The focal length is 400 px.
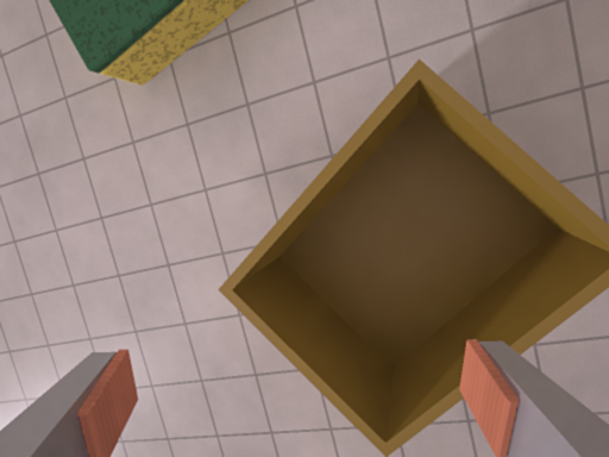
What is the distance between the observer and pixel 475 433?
21.4 cm

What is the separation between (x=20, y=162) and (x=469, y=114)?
0.913 ft

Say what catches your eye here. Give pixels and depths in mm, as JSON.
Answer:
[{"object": "bin", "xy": [418, 260], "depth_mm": 204}]

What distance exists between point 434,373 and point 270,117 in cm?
15.0

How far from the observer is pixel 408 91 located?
0.445 feet

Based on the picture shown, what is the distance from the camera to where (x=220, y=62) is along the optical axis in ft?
0.71

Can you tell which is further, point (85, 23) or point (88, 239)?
point (88, 239)

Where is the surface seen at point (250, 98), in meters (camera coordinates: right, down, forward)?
(-0.029, -0.071, 0.217)

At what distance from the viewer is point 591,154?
0.18 meters

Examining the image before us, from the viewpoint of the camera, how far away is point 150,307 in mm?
257

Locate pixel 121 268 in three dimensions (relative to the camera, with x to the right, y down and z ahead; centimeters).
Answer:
(-11.8, 2.6, 25.8)

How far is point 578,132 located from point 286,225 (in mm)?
139

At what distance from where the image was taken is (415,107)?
19.3cm

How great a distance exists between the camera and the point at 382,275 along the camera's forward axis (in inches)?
8.28

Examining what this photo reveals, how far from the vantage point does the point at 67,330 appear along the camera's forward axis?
0.914 ft

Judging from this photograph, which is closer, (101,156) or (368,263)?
(368,263)

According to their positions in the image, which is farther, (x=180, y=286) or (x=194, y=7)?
(x=180, y=286)

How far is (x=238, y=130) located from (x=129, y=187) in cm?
8.1
